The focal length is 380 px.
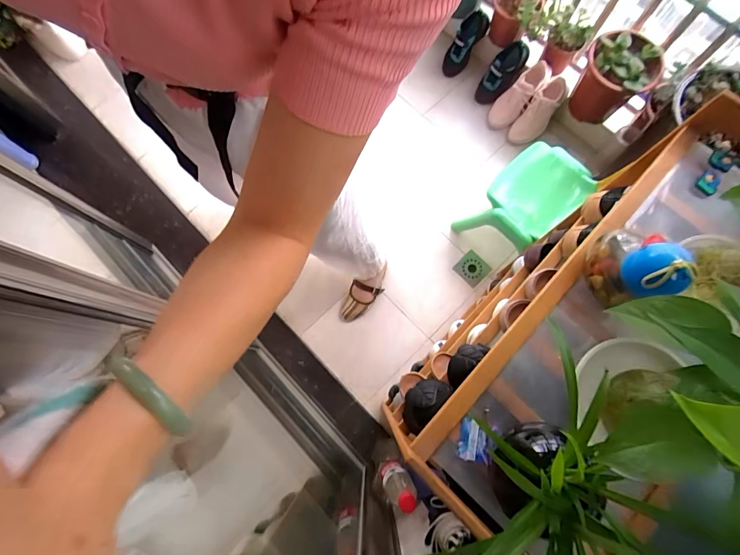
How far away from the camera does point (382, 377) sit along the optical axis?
1202 mm

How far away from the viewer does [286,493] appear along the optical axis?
1.077 m

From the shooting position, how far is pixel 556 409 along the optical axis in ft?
1.407

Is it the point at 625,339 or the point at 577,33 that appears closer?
the point at 625,339

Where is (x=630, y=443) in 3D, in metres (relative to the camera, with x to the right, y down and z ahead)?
(0.182, 0.116, 0.265)

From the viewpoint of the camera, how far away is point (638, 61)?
1.123 m

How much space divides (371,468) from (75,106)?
1.674m

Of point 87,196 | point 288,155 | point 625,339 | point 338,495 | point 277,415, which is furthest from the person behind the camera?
point 87,196

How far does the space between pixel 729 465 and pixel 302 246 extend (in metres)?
0.335

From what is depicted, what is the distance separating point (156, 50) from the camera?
0.883ft

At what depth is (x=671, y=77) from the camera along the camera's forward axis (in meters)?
1.098

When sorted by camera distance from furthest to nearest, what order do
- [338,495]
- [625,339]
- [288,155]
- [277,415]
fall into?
[277,415] > [338,495] > [625,339] > [288,155]

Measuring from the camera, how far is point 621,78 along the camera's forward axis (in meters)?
1.117

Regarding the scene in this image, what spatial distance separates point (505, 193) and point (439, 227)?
0.331 m

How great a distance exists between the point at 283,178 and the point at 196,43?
0.336 feet

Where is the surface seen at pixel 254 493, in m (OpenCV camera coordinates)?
(-0.321, 0.603, 1.065)

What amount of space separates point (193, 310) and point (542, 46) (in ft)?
4.838

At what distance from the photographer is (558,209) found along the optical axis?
102.0 cm

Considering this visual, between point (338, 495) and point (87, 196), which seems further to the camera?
point (87, 196)

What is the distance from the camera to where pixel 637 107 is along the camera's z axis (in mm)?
1232

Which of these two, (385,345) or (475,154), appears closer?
(385,345)

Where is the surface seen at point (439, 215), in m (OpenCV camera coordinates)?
(0.257, -0.227, 1.392)

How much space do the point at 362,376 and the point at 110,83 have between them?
4.762 ft
